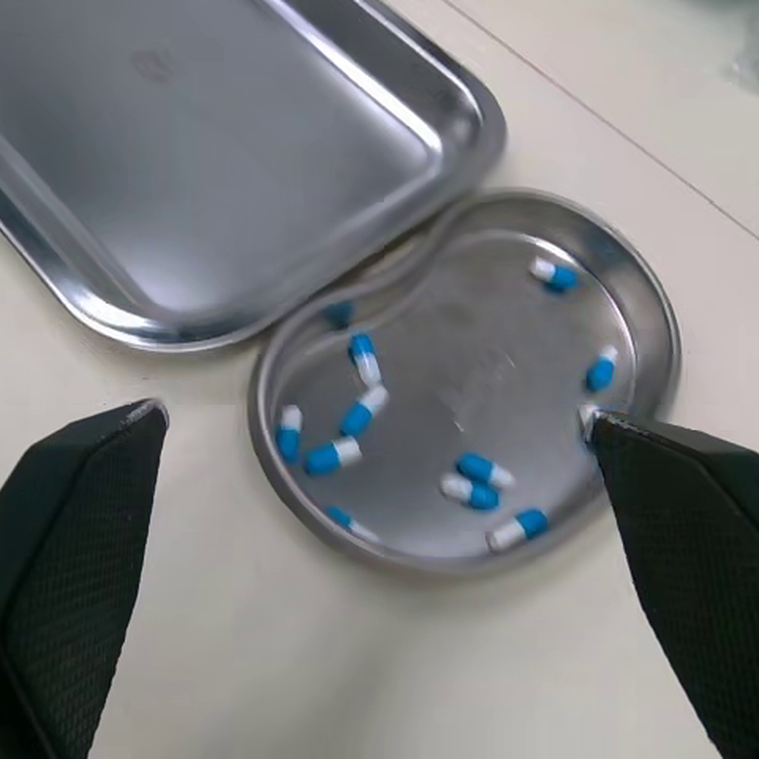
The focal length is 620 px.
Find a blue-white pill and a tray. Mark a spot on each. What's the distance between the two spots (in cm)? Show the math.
Blue-white pill: at (370, 404), depth ~ 22.4 cm
Tray: at (486, 354), depth ~ 24.2 cm
Offset across the image ~ 5.0 cm
Depth offset = 24.2 - 22.4 = 1.8 cm
Total distance = sqrt(offset across the image**2 + depth offset**2) = sqrt(5.0**2 + 1.8**2) = 5.3 cm
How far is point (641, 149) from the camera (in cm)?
31.1
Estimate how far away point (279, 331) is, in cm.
20.8
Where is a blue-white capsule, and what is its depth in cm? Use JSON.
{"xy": [528, 522], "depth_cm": 20.2}
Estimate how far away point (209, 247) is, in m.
0.246
